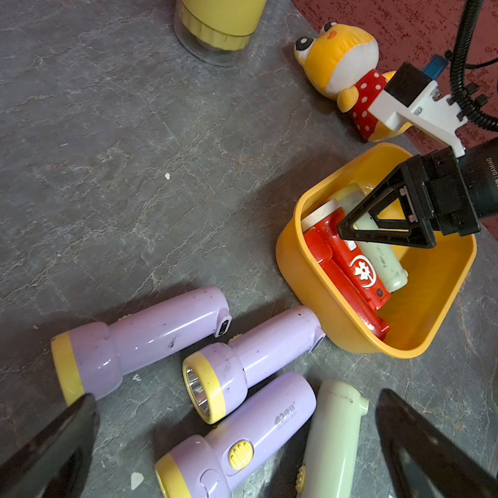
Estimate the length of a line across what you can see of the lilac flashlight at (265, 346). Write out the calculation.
Physical size: about 12.0 cm
Endpoints: (190, 397), (314, 314)
Size in pixels = sqrt((314 - 190)^2 + (397 - 314)^2) = 149 px
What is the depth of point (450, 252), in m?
0.343
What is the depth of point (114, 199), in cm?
26.2
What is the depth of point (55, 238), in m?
0.231
